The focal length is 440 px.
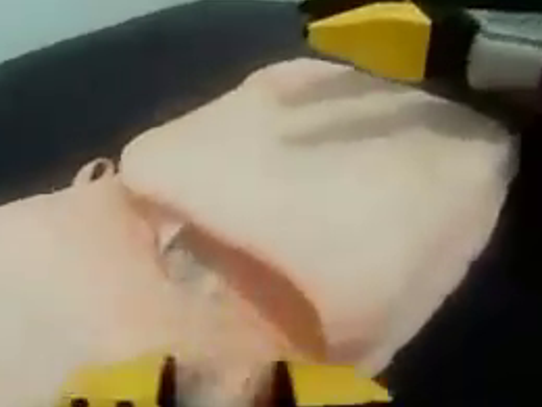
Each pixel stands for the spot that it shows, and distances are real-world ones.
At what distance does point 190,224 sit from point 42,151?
0.166 metres

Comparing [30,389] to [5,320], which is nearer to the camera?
[30,389]

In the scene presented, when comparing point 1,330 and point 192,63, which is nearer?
point 1,330

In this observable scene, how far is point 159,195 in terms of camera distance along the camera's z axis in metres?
0.178

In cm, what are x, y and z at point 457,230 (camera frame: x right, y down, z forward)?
(7.6, 1.2, 16.8)

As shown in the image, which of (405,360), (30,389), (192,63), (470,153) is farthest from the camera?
(192,63)

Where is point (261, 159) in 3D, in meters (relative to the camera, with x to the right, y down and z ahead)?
(-0.004, -0.020, 0.201)

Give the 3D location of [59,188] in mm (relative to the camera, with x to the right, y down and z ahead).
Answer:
(-119, -7, 228)

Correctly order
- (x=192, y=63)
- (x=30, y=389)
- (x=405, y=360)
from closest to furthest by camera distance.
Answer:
1. (x=30, y=389)
2. (x=405, y=360)
3. (x=192, y=63)

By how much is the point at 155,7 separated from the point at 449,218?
0.672 meters

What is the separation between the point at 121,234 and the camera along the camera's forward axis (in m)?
0.184

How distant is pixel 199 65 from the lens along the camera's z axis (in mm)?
390

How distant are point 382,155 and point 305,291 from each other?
3.28 inches

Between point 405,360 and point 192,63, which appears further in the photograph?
point 192,63

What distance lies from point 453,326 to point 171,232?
11.3cm

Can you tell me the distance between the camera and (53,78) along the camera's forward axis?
16.12 inches

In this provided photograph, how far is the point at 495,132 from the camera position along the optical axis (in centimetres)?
19.8

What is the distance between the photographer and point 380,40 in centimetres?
16.4

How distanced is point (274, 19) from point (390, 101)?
363 mm

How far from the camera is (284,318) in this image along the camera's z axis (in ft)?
0.464

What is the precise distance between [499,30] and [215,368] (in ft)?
0.534

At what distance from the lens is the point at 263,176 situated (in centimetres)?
18.8

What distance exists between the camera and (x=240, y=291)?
153 mm
